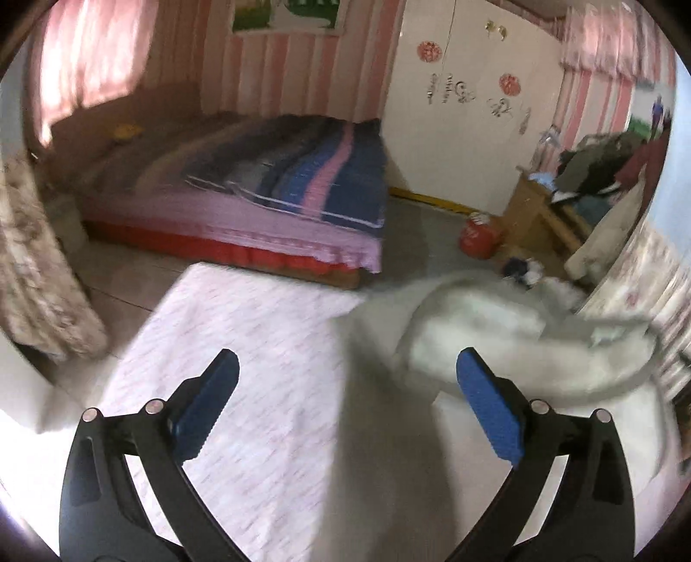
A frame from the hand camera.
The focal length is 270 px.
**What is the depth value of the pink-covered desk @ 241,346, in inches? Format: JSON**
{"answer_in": 9.9}

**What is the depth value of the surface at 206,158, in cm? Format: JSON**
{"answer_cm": 117.3}

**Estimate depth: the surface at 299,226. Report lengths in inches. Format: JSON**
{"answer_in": 42.6}

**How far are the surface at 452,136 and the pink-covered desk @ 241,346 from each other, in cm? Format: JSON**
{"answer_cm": 238.4}

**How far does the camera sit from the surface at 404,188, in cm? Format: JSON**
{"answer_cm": 235.3}

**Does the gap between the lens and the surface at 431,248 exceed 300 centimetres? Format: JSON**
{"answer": false}

